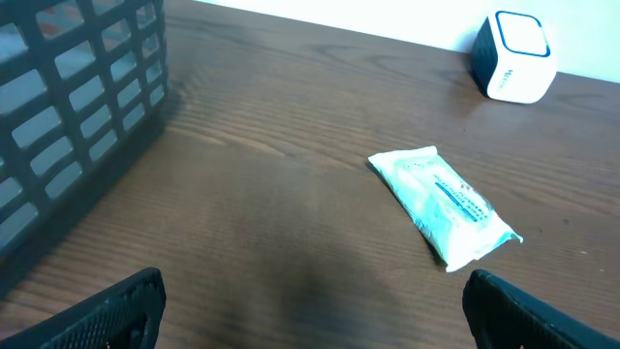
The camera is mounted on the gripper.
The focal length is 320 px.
Operator: Let's figure out how wide the blue packet at (459, 223) is.
Options: 22 centimetres | 11 centimetres | 44 centimetres | 6 centimetres
Robot: 6 centimetres
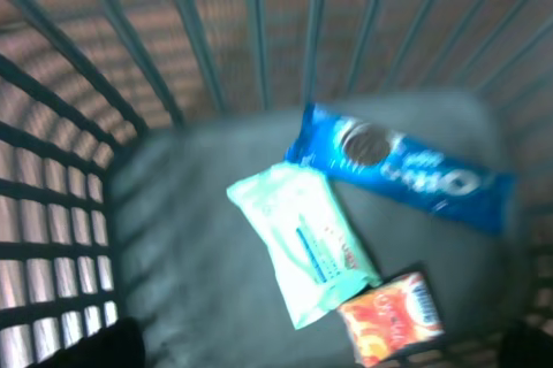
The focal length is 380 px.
Operator: Let's figure out how wide the orange packet at (392, 321) is.
Options: 11 centimetres | 16 centimetres | 5 centimetres | 7 centimetres
Robot: 5 centimetres
